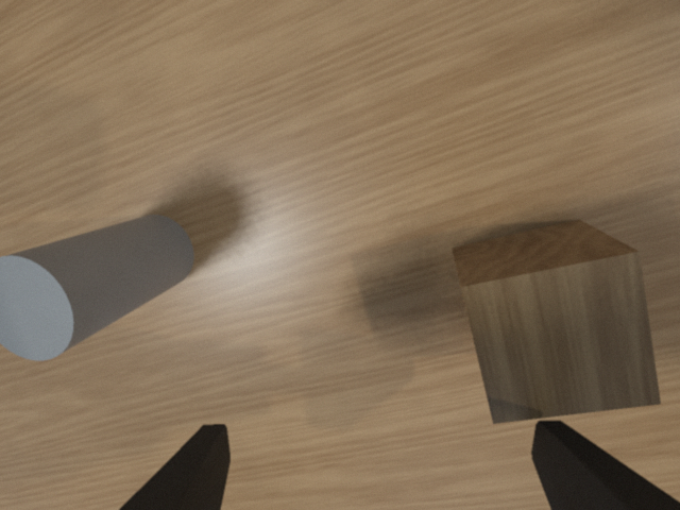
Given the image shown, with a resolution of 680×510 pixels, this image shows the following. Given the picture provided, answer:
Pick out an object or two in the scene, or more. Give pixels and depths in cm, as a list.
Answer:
- cylinder (80, 284): 12.2 cm
- cube (558, 322): 11.5 cm

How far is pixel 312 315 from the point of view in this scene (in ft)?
0.581

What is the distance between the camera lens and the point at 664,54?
0.132 metres

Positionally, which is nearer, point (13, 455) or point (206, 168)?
point (206, 168)

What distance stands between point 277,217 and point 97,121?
0.273 ft

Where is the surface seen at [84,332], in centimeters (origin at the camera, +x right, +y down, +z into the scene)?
(-7.5, 2.3, 12.5)

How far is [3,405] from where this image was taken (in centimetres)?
22.5

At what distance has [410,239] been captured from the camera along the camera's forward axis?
161 millimetres

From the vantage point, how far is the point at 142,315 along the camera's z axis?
193 mm

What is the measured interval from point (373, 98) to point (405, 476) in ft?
0.519

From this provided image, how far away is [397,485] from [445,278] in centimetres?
9.8

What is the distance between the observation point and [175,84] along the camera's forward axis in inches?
6.40

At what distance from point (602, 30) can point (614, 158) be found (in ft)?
0.130

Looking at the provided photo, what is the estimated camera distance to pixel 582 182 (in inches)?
5.72

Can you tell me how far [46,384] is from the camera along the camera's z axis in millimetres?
215

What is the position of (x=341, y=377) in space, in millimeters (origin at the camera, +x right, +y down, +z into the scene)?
(1, 52, 182)

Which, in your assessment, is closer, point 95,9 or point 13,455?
point 95,9

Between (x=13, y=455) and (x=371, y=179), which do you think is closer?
(x=371, y=179)
